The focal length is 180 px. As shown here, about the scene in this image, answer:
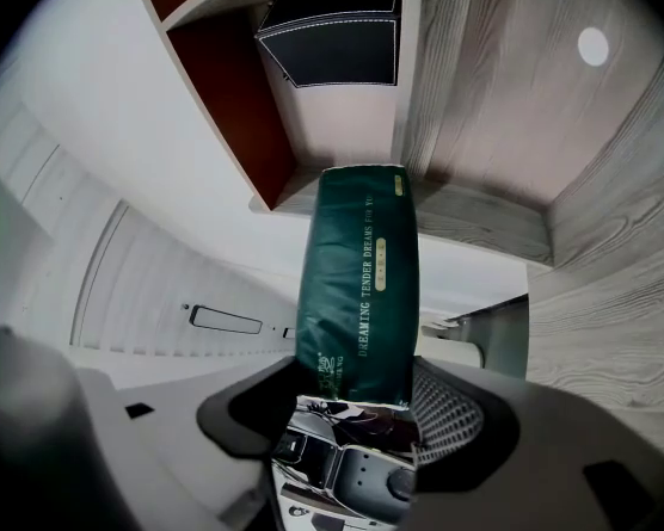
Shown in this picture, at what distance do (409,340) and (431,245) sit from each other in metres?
0.508

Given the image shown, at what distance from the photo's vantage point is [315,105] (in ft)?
0.788

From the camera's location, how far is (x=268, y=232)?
2.548ft

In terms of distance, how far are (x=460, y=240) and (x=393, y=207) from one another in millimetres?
213

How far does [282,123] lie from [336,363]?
1.238 feet

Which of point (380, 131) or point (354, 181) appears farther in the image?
point (380, 131)

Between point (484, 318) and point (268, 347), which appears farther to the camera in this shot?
point (268, 347)

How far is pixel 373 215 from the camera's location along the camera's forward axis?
10.9cm

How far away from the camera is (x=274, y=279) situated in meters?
1.832

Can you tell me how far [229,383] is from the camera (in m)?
0.066

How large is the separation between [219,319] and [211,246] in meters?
0.876

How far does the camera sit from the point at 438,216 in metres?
0.265

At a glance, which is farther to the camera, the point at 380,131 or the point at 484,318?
the point at 484,318

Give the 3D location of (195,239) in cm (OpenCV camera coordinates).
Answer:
(-107.1, -20.9, 125.6)

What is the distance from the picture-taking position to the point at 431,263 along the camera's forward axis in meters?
0.616

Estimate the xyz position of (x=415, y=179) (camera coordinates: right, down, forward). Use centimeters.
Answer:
(15.2, -16.3, 29.9)

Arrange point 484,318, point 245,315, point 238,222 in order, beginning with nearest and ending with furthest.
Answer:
point 238,222
point 484,318
point 245,315

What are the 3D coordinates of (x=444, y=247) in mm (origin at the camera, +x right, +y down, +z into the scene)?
(349, -58, 498)

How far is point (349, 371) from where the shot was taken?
0.093m

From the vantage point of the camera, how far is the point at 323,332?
0.329 ft

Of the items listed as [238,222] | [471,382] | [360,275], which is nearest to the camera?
[471,382]

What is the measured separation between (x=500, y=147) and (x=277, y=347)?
14.635 ft

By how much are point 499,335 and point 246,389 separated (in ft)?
4.185
